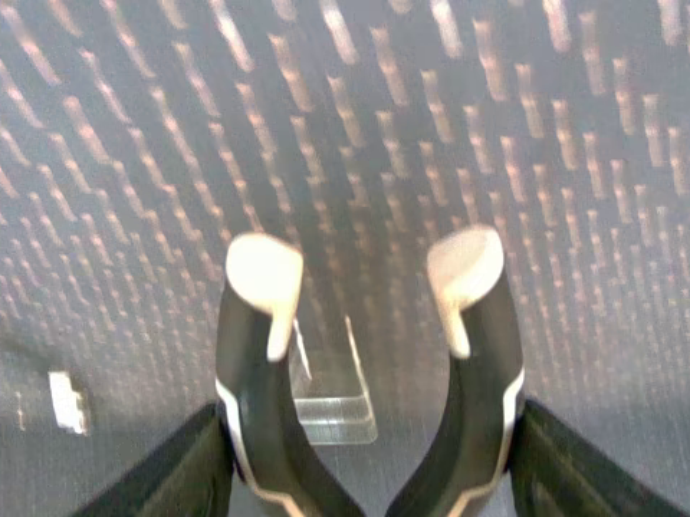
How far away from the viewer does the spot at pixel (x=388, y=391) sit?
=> ~30.8 cm.
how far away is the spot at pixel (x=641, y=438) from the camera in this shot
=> ~30.9 cm.
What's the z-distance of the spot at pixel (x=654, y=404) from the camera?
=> ~31.5 cm.
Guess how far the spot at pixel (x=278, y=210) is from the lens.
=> ~18.4 cm.
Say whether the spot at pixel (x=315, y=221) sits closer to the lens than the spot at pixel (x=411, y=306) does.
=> Yes.
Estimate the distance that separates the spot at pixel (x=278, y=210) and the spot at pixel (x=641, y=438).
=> ~29.7 cm.
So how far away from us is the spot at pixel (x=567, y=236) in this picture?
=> ~18.6 cm.
